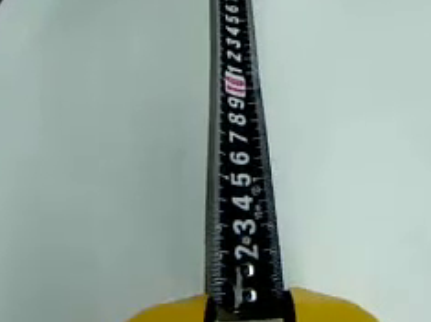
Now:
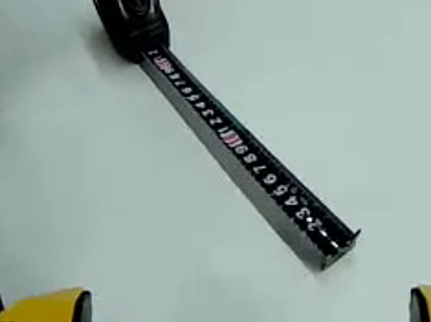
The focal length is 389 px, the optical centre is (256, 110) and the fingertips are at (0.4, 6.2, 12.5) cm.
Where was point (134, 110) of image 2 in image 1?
[171, 8]
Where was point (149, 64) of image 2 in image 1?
out of view
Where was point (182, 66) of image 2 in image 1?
out of view
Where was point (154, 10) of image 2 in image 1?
out of view
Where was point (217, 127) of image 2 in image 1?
[230, 62]
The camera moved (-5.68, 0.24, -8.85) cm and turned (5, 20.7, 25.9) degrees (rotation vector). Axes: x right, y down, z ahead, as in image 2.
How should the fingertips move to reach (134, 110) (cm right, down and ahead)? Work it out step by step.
In image 1: (171, 8)
Lens distortion: small
Corrected for the turn = (171, 8) rotated by (-5, -20.7, -25.9) degrees = (-26, 117)
Disparity in x = -26 - 134 = -160 px
Pixels from centre = -26 - 256 = -282 px
Depth = (focal length * move right - pixels from centre * move ahead) / disparity = (389 * (-5.68) - (-282) * (-8.85)) / (-160) = (-2209.52 - 2495.7) / (-160) = -4705.22 / (-160) = 29.4 cm
Right of the camera ~ -9.5 cm
Down from the camera ~ 0.0 cm
From the fingertips = (right, down, depth) - fingertips = (-9.5, 0.0, 29.4) - (0.4, 6.2, 12.5) = (-9.9, -6.2, 16.9) cm
Between the fingers? no
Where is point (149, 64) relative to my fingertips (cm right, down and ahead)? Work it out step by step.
In image 1: out of view, so can't triangulate
Depth ~ 30.9 cm
Right of the camera ~ -8.8 cm
Down from the camera ~ -3.8 cm
From the fingertips = (right, down, depth) - fingertips = (-8.8, -3.8, 30.9) - (0.4, 6.2, 12.5) = (-9.2, -10.0, 18.4) cm
Between the fingers? no
